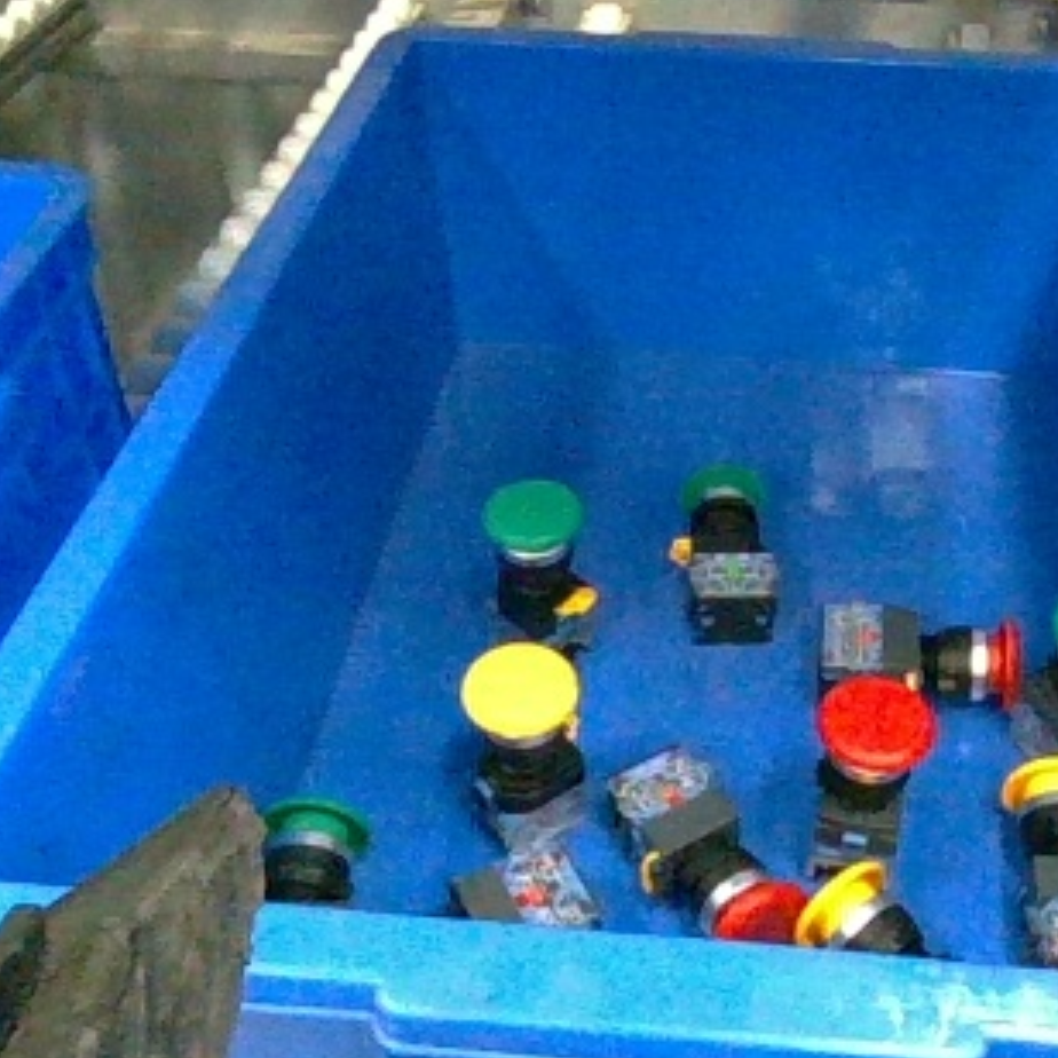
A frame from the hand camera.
Q1. In pixel coordinates, is x of the red cap at [877, 723] minus x of the yellow button at [520, 688] positive or negative?
A1. positive

Q2. Which direction, right or left, must x grow across the image so that the red cap at [877, 723] gets a larger x than the yellow button at [520, 688]?
A2. right

